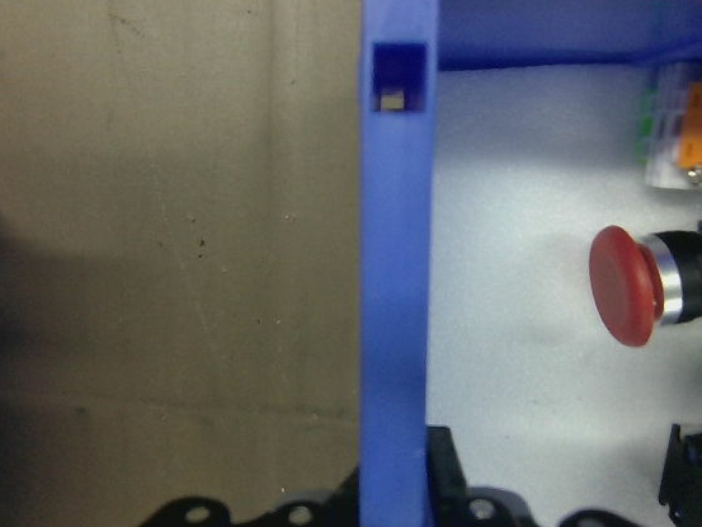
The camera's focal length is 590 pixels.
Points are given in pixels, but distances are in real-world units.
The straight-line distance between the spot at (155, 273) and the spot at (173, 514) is 159 mm.
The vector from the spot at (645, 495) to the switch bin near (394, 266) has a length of 213 mm.
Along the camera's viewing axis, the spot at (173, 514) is 112 mm out.
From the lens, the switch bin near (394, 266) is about 98 mm away.
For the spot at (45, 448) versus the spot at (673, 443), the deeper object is the spot at (45, 448).
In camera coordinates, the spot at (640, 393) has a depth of 237 mm.
